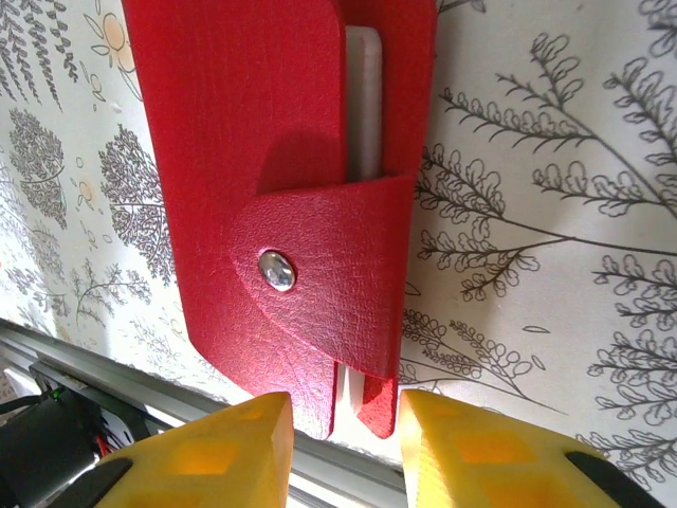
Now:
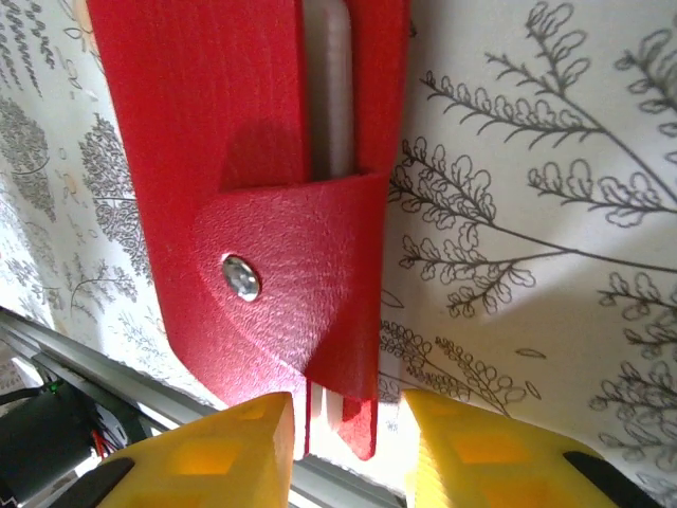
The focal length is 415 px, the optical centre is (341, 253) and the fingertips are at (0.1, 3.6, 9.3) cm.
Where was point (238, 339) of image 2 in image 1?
[267, 329]
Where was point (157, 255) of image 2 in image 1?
[184, 255]
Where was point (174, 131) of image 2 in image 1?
[214, 141]
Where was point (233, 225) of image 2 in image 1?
[273, 223]
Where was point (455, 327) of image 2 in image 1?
[468, 310]
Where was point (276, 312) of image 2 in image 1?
[309, 301]
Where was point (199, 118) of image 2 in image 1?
[240, 127]
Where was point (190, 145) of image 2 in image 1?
[231, 153]
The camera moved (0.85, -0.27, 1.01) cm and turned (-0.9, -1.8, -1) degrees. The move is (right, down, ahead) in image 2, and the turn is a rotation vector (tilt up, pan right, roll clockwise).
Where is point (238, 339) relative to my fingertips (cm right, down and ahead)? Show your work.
Match in image 1: (267, 329)
Lens distortion: small
With the camera's turn undone = (267, 329) rotated by (0.9, 1.8, 1) degrees = (279, 321)
Disparity in x = 279 − 238 = 41 px
Pixels from centre = 279 − 341 = -62 px
Depth = (focal length × move right − pixels from centre × move ahead) / disparity = (415 × 0.85 − (-62) × 1.01) / 41 = (352.75 − (-62.62)) / 41 = 415.37 / 41 = 10.1 cm
Right of the camera = (x − centre x) × depth / focal length = (238 − 341) × 10.1 / 415 = -2.5 cm
Down from the camera = (y − centre y) × depth / focal length = (339 − 253) × 10.1 / 415 = 2.1 cm
From the fingertips = (right, down, depth) − fingertips = (-2.5, 2.1, 10.1) − (0.1, 3.6, 9.3) = (-2.6, -1.5, 0.8) cm
Would the fingertips close on that exact spot? maybe
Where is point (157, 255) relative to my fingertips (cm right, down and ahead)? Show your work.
Match in image 1: (184, 255)
Lens distortion: small
With the camera's turn undone = (184, 255) rotated by (0.9, 1.8, 1) degrees = (199, 246)
Disparity in x = 199 − 157 = 42 px
Pixels from centre = 199 − 341 = -142 px
Depth = (focal length × move right − pixels from centre × move ahead) / disparity = (415 × 0.85 − (-142) × 1.01) / 42 = (352.75 − (-143.42)) / 42 = 496.17 / 42 = 11.8 cm
Right of the camera = (x − centre x) × depth / focal length = (157 − 341) × 11.8 / 415 = -5.2 cm
Down from the camera = (y − centre y) × depth / focal length = (255 − 253) × 11.8 / 415 = 0.1 cm
From the fingertips = (right, down, depth) − fingertips = (-5.2, 0.1, 11.8) − (0.1, 3.6, 9.3) = (-5.3, -3.5, 2.5) cm
Would the fingertips close on that exact spot? no
